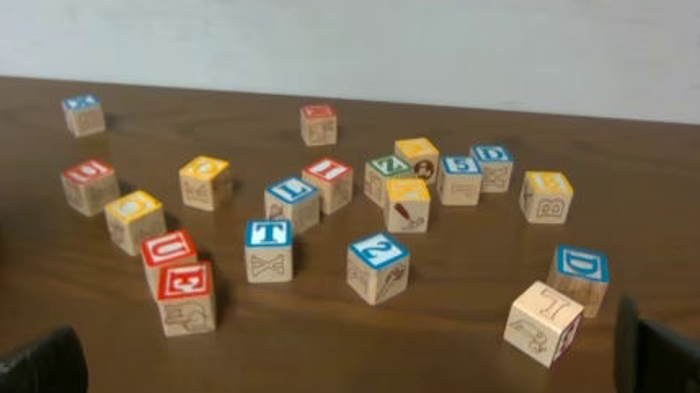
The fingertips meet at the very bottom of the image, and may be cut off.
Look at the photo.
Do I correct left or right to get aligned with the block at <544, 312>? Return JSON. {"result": "right"}
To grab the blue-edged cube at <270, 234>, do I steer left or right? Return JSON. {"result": "left"}
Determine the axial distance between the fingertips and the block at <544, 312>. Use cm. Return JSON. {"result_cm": 17.0}
